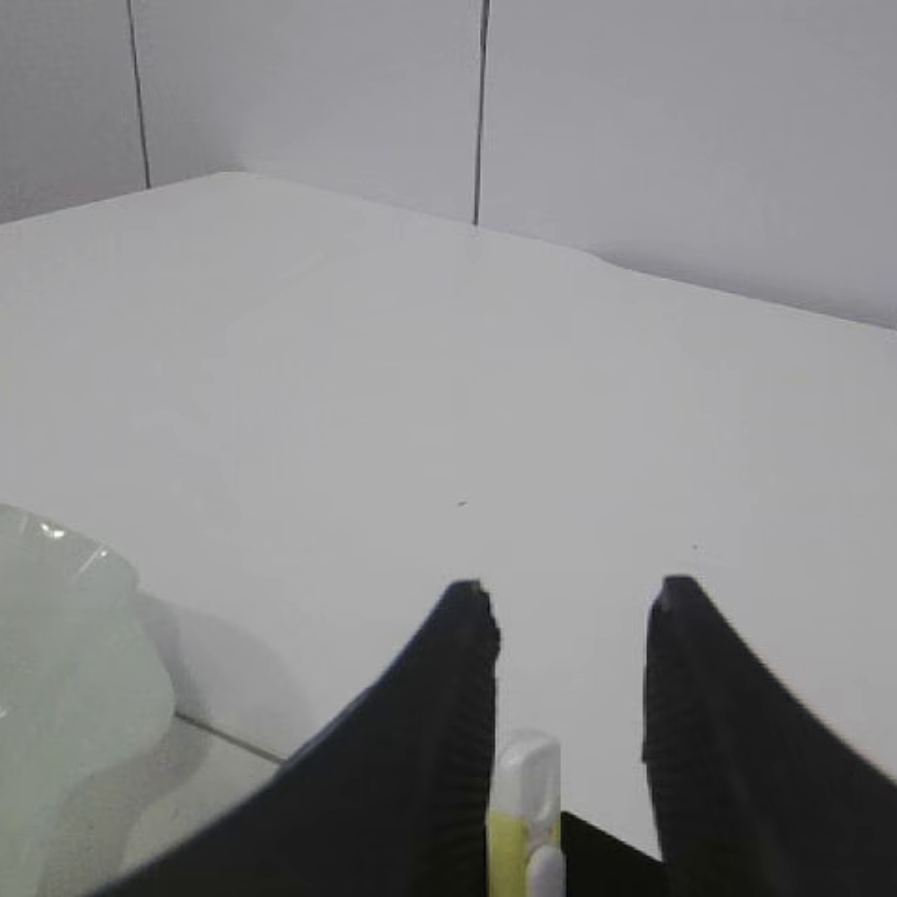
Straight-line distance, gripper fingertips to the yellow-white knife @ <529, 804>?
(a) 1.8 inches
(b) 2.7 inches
b
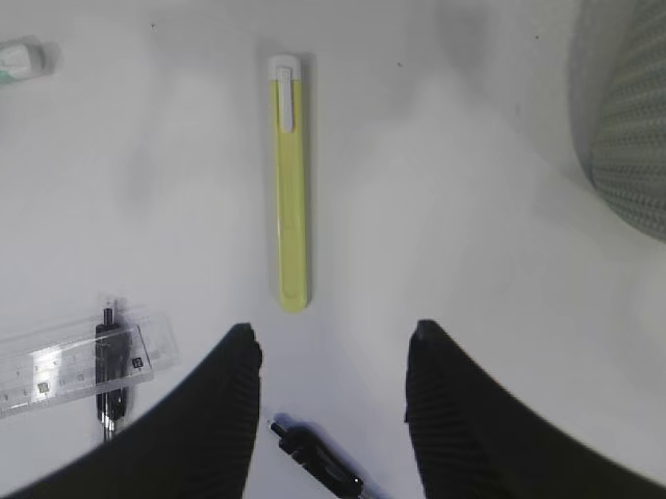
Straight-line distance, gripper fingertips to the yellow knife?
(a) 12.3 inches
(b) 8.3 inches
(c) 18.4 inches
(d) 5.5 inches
d
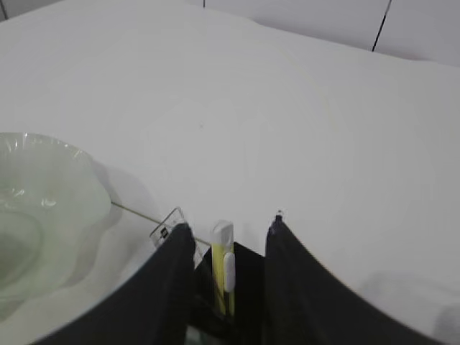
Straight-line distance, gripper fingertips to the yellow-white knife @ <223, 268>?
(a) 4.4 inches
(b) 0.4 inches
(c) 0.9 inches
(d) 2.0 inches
a
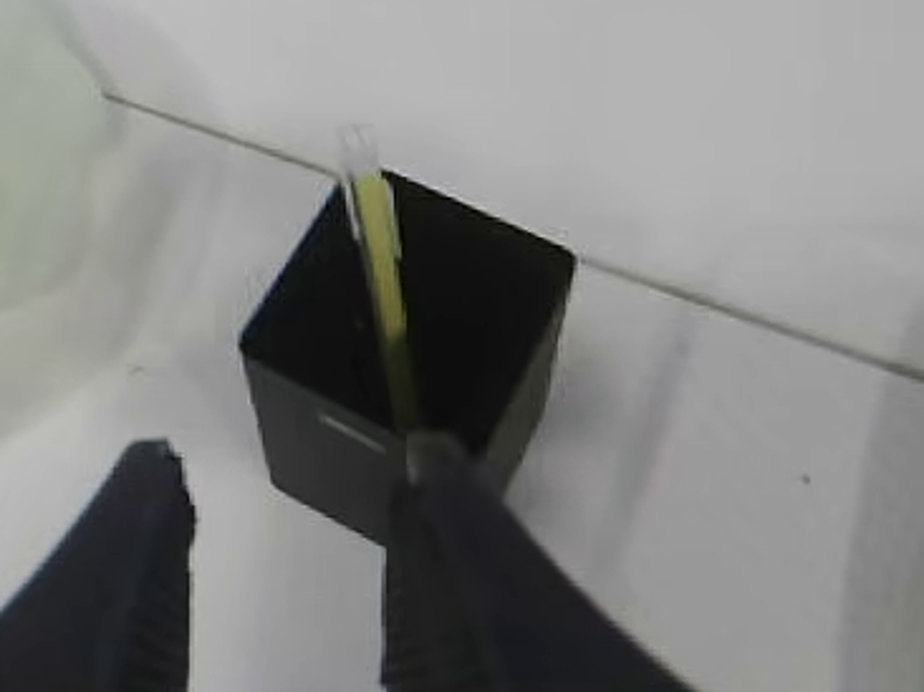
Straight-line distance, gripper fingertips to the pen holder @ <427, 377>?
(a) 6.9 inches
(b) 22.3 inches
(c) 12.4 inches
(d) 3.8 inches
c
